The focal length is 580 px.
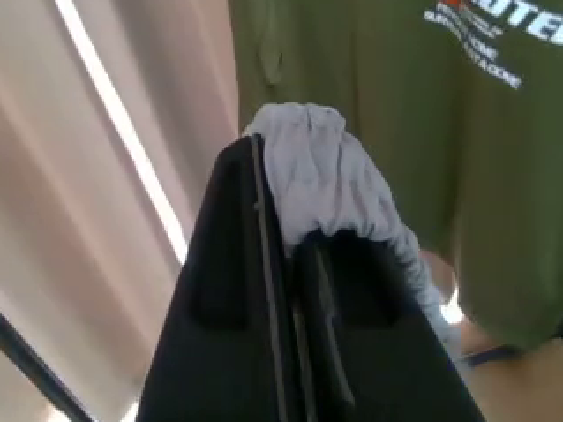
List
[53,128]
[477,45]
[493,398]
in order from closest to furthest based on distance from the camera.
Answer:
[477,45], [53,128], [493,398]

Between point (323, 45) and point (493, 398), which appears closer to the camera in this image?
point (323, 45)

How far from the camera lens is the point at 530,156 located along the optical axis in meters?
0.460

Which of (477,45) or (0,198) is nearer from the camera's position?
(477,45)

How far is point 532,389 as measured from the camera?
103.1cm

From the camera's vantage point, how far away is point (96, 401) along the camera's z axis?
0.932m

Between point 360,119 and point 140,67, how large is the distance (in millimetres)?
219

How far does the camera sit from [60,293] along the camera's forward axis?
2.547 feet

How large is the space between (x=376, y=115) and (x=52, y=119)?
339 millimetres

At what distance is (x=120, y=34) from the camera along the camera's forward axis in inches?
20.12

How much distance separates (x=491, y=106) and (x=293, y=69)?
7.47 inches

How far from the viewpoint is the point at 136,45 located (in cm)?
53.1

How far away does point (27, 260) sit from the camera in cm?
70.8

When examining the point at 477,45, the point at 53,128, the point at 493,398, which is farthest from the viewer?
the point at 493,398

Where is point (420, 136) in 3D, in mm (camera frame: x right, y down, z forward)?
(126, -69, 540)

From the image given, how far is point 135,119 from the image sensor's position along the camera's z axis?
1.925 feet

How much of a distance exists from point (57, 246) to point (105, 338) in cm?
21.7

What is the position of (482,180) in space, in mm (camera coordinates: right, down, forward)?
(173, -27, 519)

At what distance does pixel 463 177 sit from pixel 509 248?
0.077m

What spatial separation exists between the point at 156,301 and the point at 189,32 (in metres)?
0.449

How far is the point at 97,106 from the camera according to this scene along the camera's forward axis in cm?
57.3

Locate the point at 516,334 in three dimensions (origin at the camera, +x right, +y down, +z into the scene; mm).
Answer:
(243, 128, 633)

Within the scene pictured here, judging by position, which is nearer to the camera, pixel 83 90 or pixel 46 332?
pixel 83 90
